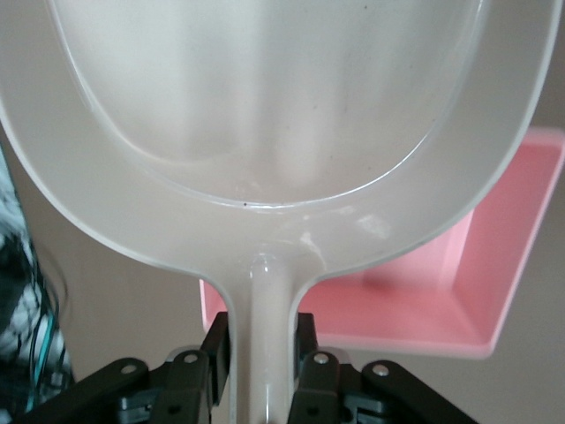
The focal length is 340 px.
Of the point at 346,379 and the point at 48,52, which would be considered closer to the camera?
the point at 346,379

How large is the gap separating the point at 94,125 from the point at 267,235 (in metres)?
0.100

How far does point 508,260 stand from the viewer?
0.347 m

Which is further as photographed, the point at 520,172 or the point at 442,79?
the point at 520,172

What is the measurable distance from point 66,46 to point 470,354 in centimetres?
44.6

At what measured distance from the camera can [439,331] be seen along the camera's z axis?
399 mm

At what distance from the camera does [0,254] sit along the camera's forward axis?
490 mm

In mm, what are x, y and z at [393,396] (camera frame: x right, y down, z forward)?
(31, 51, 97)

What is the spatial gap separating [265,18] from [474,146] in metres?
0.109

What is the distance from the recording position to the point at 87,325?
540 millimetres

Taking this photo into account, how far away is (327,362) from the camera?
11.5 centimetres

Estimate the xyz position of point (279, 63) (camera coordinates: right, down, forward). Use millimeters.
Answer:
(-3, -74, 165)

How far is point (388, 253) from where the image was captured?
0.440 feet

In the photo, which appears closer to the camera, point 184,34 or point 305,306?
point 184,34

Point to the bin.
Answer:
(494, 266)

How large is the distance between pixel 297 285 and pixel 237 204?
63mm

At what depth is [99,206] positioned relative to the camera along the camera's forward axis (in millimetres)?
142

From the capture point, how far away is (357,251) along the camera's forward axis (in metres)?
0.143
